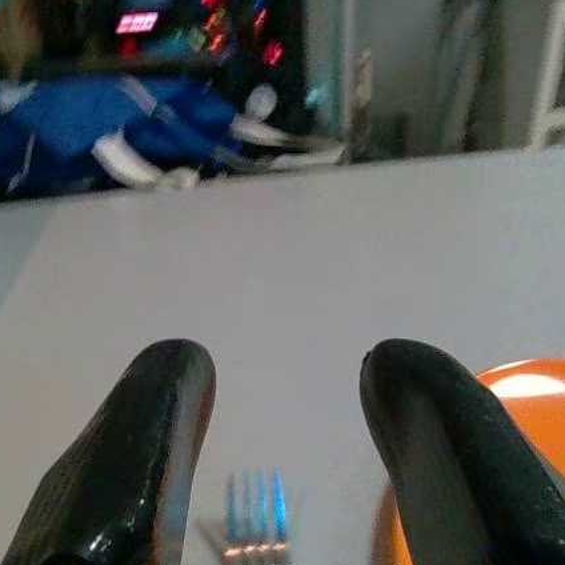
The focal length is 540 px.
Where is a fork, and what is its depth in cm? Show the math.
Location: (259, 563)
Edges: (222, 556), (289, 549)
Span in pixels = √((289 − 222)² + (556 − 549)²) = 67 px
True span ≈ 2.6 cm
Distance from the camera = focal length × true span ÷ span in pixels = 540 × 2.6 ÷ 67 = 21.0 cm
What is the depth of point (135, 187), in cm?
69.2
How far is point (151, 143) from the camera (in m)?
0.734
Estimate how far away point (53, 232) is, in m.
0.541
